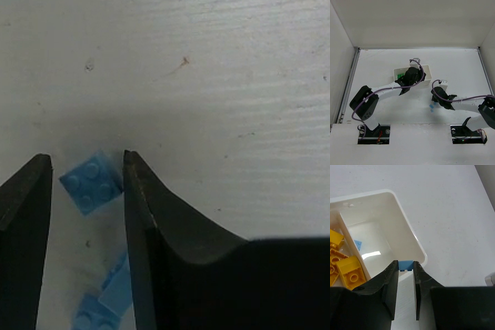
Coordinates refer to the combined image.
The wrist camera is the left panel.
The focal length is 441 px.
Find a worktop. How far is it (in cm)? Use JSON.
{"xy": [246, 5], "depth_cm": 14.1}
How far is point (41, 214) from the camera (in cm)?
12.5
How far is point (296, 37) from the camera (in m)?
0.14
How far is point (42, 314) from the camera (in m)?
0.16
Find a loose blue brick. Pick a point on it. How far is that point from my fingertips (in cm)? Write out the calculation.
Where the fingertips would meet: at (87, 163), depth ≈ 14.9 cm
Loose blue brick: at (91, 182), depth ≈ 15.3 cm
Ahead = object depth - fingertip depth = 15.3 - 14.9 = 0.4 cm
Right of the fingertips ≈ 0.2 cm
Down from the fingertips ≈ 0.7 cm
Total distance = √(ahead² + right² + down²) = √(0.4² + 0.2² + 0.7²) = 0.8 cm
